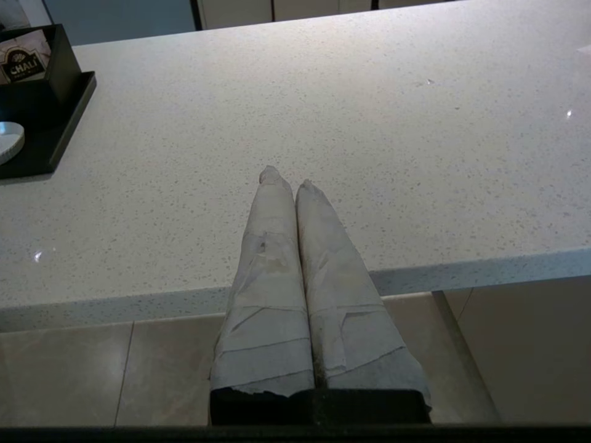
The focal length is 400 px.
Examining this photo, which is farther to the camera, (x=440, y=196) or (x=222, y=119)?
(x=222, y=119)

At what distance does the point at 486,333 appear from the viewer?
104.8cm

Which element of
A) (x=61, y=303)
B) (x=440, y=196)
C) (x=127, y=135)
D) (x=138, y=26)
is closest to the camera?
(x=61, y=303)

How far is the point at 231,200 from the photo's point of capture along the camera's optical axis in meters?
0.370

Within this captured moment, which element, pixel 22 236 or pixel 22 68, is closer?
pixel 22 236

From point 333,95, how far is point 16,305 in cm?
40.3

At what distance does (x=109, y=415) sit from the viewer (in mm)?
1085

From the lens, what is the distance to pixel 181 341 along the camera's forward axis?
48.58 inches

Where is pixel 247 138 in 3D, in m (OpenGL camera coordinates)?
(-0.055, 0.093, -0.441)

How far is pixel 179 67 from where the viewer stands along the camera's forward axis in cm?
58.5

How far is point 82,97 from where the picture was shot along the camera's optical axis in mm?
504

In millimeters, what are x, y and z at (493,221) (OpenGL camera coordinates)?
(158, 0, -334)

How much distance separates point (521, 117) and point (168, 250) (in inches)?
15.00

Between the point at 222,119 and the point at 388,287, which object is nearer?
the point at 388,287

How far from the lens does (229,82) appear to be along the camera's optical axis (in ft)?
1.779

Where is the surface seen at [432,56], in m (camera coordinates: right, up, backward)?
(0.182, 0.221, -0.550)

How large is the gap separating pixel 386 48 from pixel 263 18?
155.2 centimetres

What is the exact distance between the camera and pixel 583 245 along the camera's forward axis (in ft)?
1.030

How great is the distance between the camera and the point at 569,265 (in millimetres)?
321

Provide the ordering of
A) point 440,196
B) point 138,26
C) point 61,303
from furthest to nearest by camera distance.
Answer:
point 138,26 > point 440,196 > point 61,303

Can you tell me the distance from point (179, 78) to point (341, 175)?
12.43 inches

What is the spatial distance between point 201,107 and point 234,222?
0.214 metres
